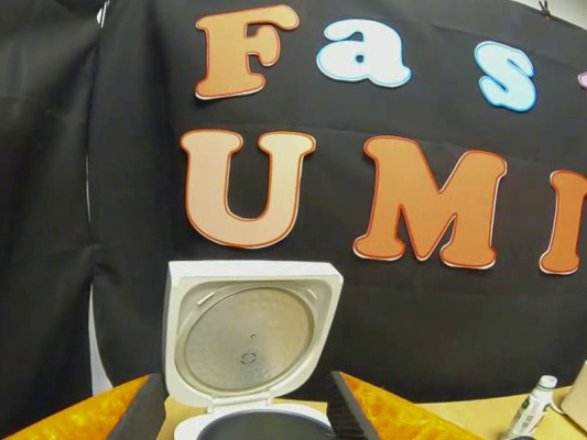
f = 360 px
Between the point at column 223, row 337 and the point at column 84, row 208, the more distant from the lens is the point at column 84, row 208.
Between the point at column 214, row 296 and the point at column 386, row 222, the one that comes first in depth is the point at column 214, row 296.
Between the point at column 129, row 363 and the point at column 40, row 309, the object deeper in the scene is the point at column 129, row 363.
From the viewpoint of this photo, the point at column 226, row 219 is 853 mm away.
